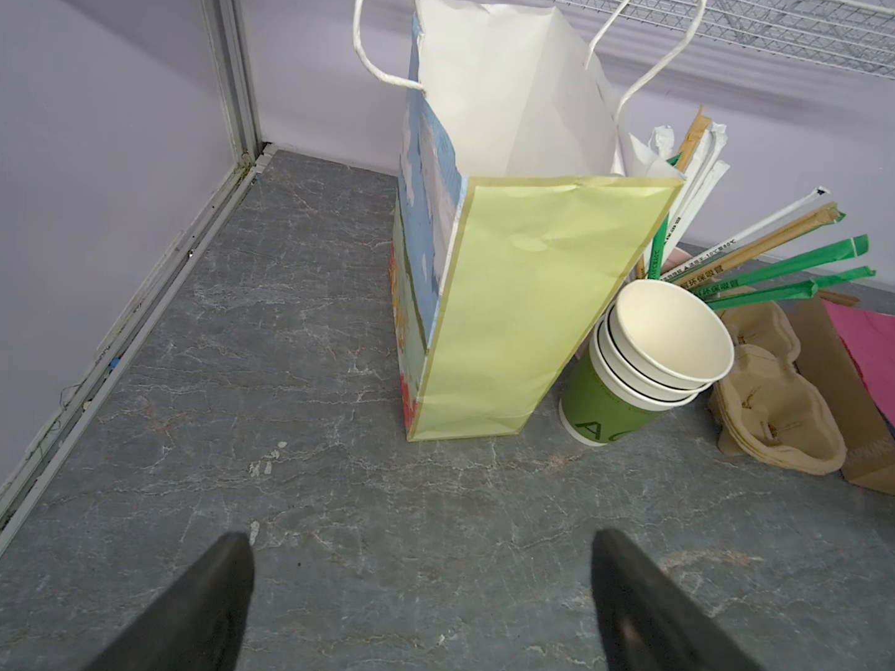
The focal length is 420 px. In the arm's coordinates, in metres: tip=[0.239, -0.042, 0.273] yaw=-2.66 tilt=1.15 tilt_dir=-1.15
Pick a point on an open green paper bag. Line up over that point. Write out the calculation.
Open green paper bag: pixel (531, 302)
Spot straight below the gripper: (357, 648)
Offset right in the image: about 0.084 m
Offset up in the image: about 0.147 m
Image right, in the arm's axes = (cos(yaw), sin(yaw)) = (cos(-2.66), sin(-2.66)) = (-0.886, -0.463)
Image up, in the arm's axes = (-sin(yaw), cos(yaw)) = (0.463, -0.886)
Move = offset right * image right + offset up * image up = 0.084 * (-0.886, -0.463) + 0.147 * (0.463, -0.886) = (-0.006, -0.169) m
Target = tip + move = (0.239, -0.042) + (-0.006, -0.169) = (0.233, -0.211) m
Distance to move = sqrt((-0.006)^2 + (-0.169)^2) = 0.169 m
Already lined up (within 0.02 m)? 0.169 >= 0.02, so no
